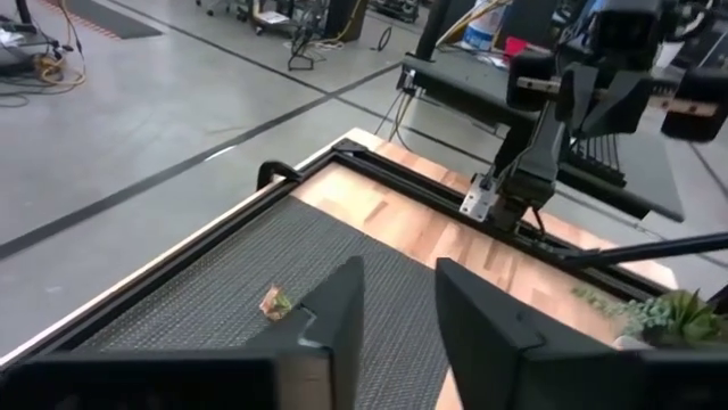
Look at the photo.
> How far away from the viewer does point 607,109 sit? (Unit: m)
0.318 m
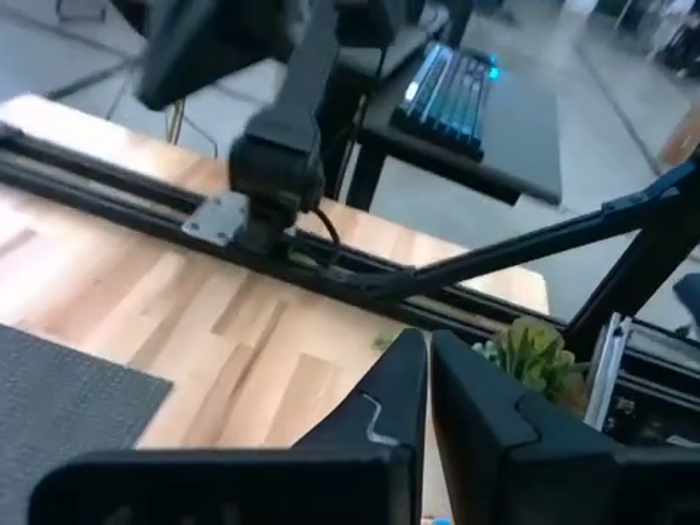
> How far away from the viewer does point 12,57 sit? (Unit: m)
2.460 m
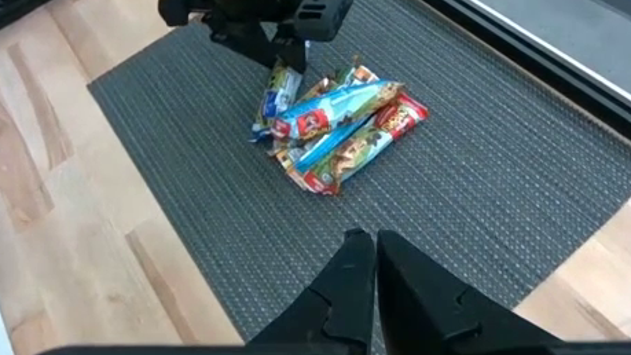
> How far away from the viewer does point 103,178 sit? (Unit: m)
0.470 m
